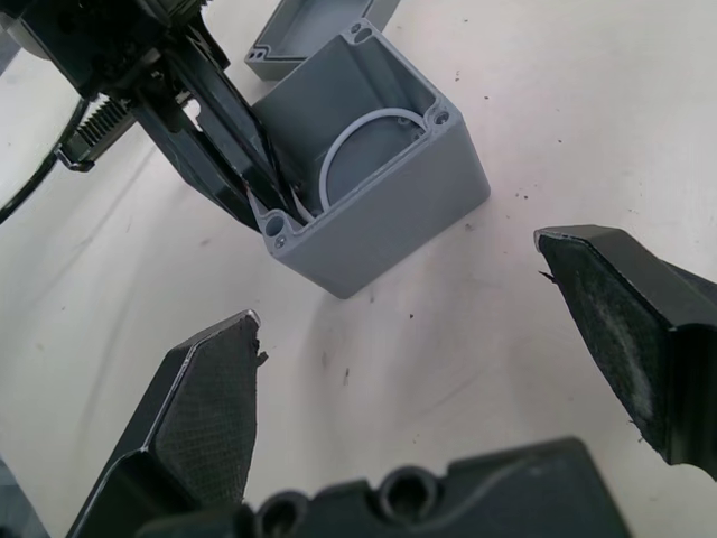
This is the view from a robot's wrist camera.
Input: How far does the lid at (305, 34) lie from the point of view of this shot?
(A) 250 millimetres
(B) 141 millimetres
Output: A
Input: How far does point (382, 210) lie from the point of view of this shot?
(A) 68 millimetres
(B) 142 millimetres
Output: B
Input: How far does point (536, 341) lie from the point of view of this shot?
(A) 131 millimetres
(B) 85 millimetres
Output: A
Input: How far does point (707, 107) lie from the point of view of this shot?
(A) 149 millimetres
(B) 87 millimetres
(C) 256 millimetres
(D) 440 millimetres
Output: A
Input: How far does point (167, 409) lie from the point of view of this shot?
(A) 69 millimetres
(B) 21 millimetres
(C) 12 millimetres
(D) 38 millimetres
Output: A
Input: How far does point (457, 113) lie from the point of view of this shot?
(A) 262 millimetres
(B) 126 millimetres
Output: B
